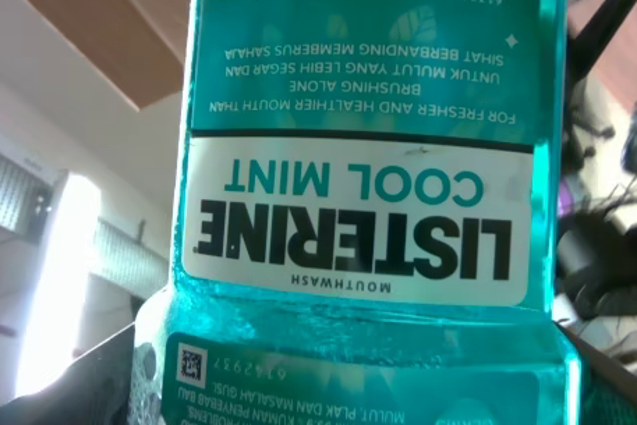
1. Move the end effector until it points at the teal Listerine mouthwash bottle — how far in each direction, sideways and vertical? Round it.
0 inches to the right, 1 inch up
